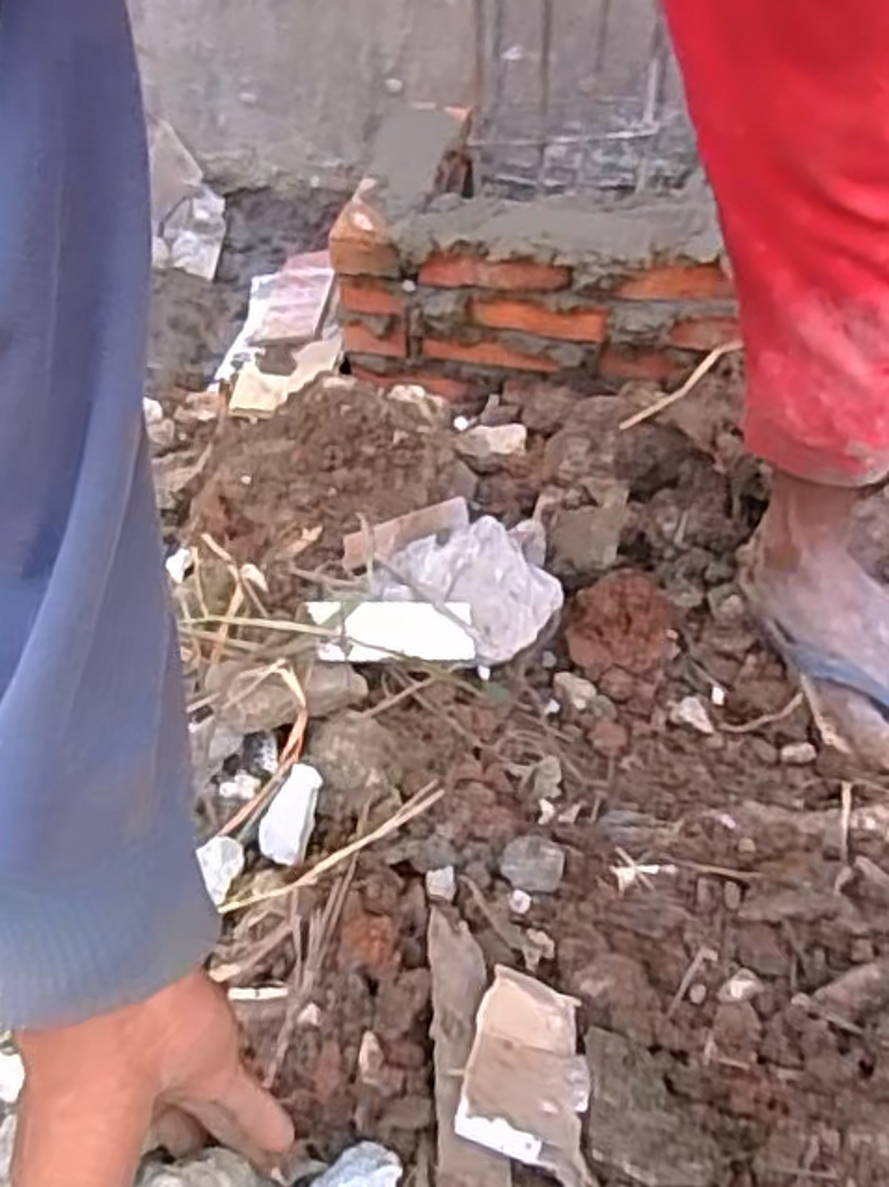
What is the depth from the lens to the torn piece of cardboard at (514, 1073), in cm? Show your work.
Edges: (543, 983), (515, 1162)
Physical span parallel to the image plane ≈ 7.6 cm
Span in pixels = √((543 - 515)² + (1162 - 983)²) = 181 px
Focal length ≈ 1060 px
Depth = focal length × physical span / span in pixels = 1060 × 7.6 / 181 = 44.5 cm
